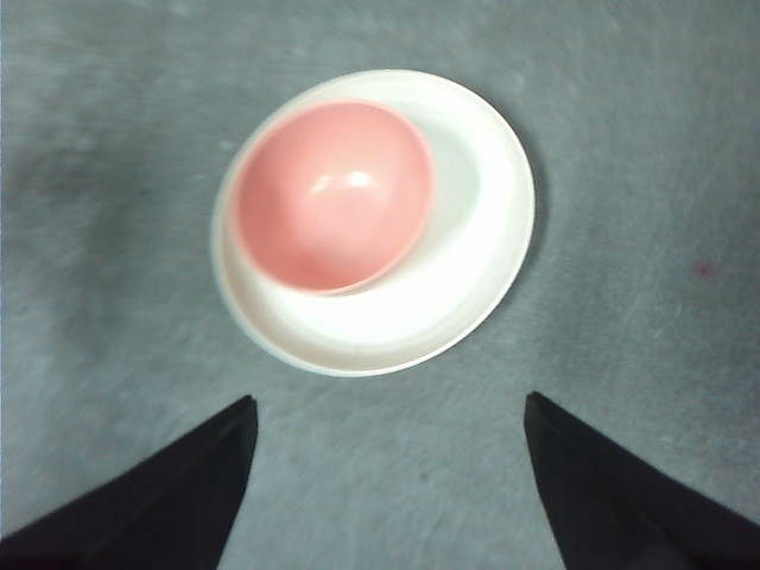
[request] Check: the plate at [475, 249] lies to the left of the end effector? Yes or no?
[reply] no
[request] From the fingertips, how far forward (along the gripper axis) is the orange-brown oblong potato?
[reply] The camera can't see the orange-brown oblong potato from here.
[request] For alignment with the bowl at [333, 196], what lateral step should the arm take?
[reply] Should be 0.040 meters to the left.
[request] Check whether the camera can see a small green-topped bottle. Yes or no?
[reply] no
